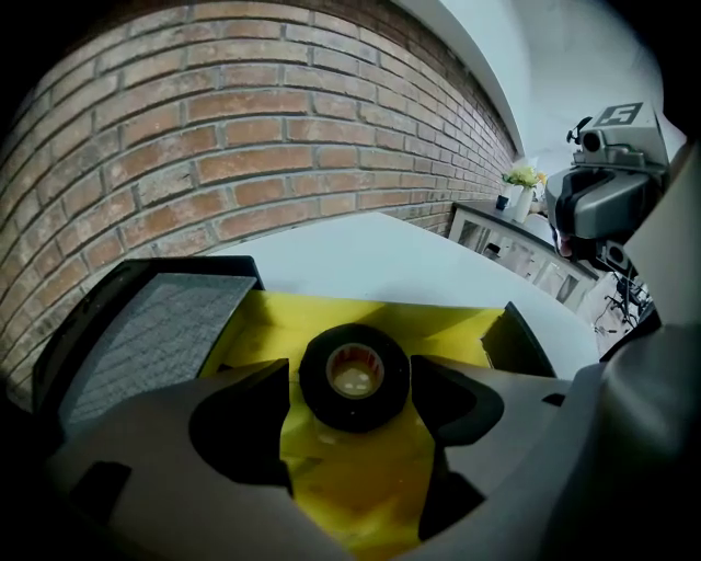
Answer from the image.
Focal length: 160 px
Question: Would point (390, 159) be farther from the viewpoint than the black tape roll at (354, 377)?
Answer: yep

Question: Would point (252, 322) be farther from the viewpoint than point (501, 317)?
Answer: yep

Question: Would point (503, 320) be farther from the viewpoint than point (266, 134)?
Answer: nope

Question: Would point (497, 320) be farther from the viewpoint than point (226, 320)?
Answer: yep

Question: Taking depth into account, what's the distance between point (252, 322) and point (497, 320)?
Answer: 0.223m

